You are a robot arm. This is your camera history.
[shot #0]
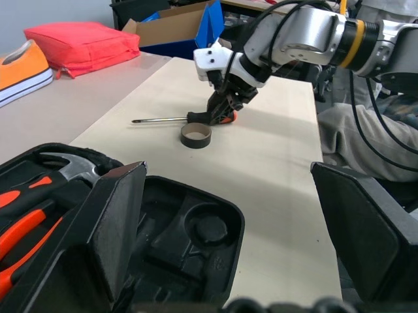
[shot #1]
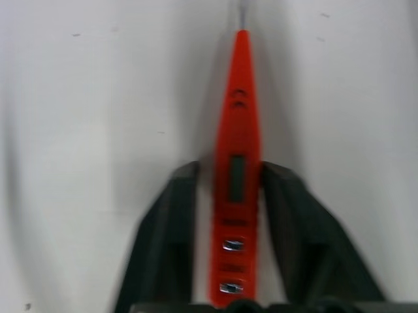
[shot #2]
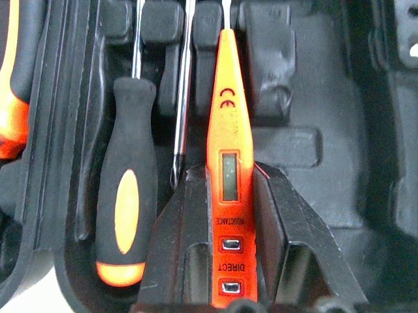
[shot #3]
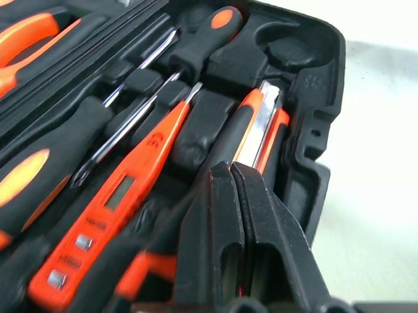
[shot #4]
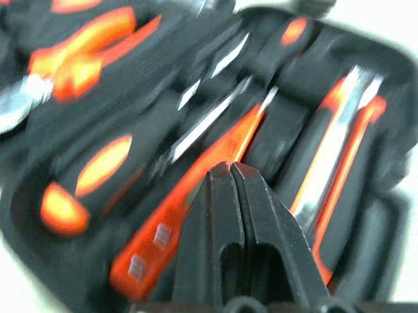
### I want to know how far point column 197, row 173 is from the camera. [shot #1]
96 mm

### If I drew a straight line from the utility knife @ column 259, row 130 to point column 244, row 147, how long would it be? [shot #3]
15 mm

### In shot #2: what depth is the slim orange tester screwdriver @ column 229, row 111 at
93 mm

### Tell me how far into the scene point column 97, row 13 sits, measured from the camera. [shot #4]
180 mm

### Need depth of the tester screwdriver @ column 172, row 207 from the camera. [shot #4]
103 mm

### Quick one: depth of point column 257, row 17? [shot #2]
106 mm

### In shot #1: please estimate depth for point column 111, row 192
101 mm

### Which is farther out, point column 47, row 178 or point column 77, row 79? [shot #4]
point column 77, row 79

